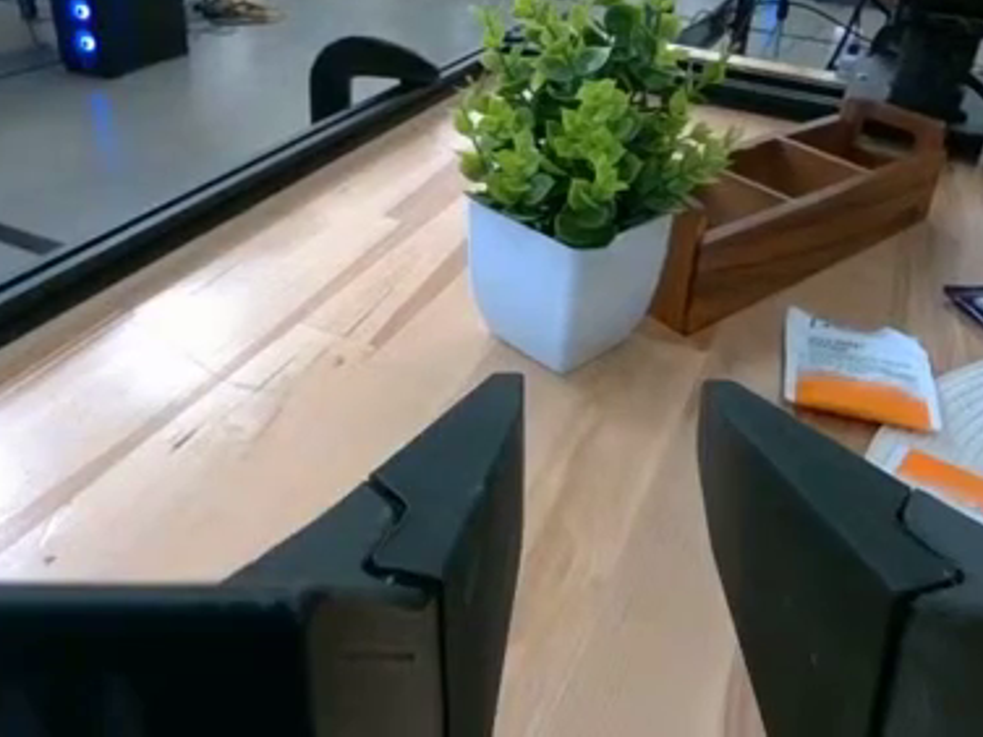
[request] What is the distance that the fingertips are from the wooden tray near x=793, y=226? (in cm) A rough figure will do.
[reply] About 36 cm from the wooden tray near x=793, y=226.
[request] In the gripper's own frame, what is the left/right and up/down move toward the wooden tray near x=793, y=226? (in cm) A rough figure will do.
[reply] Move 11 cm to the right and 7 cm down.
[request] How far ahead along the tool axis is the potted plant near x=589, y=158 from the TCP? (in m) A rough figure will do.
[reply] Something like 0.21 m.
